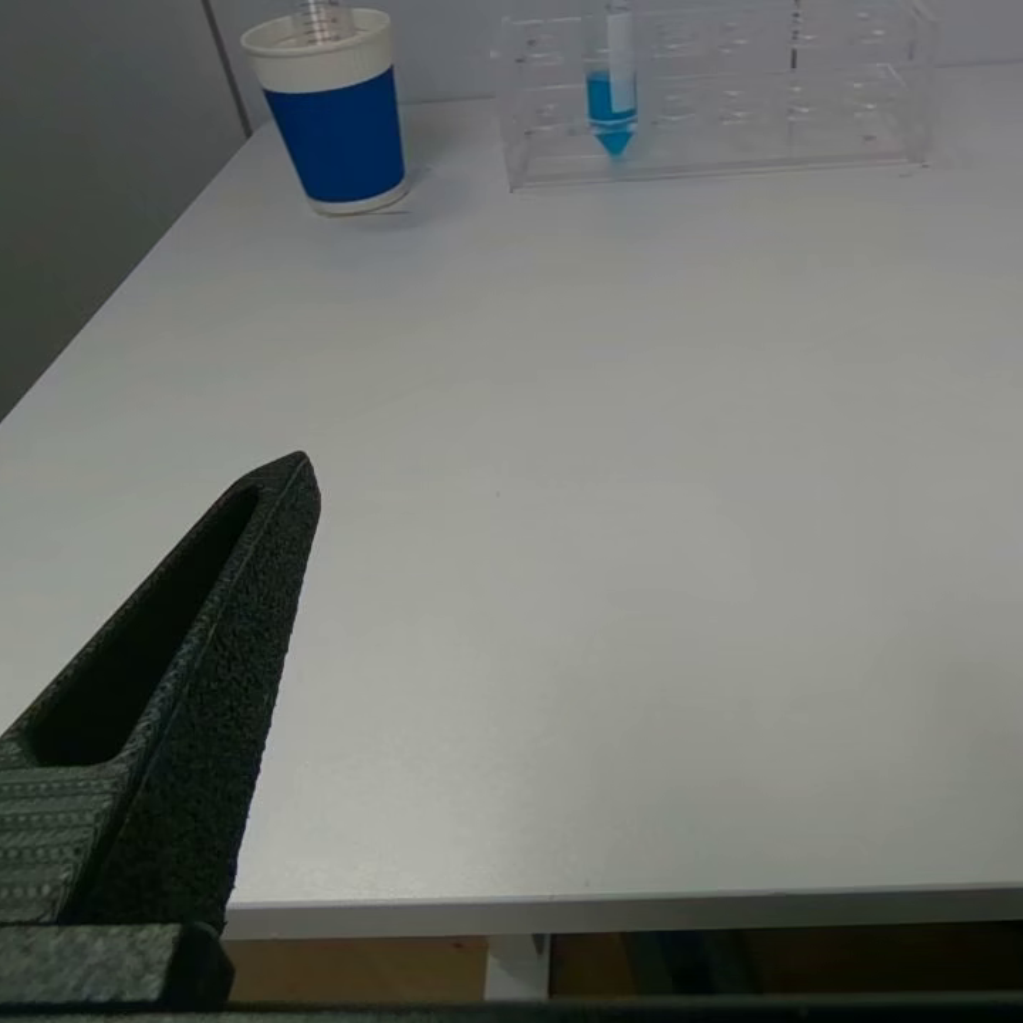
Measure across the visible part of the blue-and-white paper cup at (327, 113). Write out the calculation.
Physical size: about 6.4 cm
Opposite edges: (276, 119), (397, 106)
Size in pixels = sqrt((397 - 276)^2 + (119 - 106)^2) = 122 px
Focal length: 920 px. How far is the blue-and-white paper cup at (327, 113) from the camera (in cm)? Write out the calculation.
Distance from the camera = focal length * physical size / size in pixels = 920 * 6.4 / 122 = 48.3 cm
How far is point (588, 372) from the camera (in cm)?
37.8
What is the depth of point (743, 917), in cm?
21.7
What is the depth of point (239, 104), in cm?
71.9
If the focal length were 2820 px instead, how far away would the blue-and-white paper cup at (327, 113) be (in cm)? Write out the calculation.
Distance from the camera = focal length * physical size / size in pixels = 2820 * 6.4 / 122 = 147.9 cm
